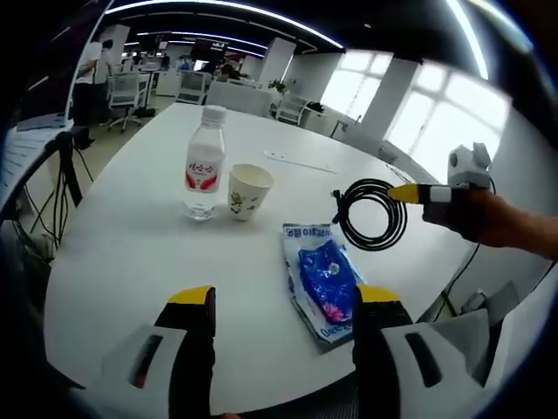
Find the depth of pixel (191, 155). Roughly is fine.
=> I'd say 0.21 metres.
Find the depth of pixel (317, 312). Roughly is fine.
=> I'd say 0.22 metres.
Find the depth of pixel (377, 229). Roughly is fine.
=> I'd say 0.48 metres.
